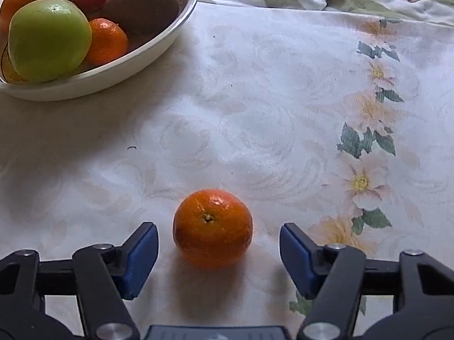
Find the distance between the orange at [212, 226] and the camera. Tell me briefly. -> Approximately 14.3 centimeters.
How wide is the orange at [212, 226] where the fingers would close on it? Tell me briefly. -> About 3.4 centimeters.
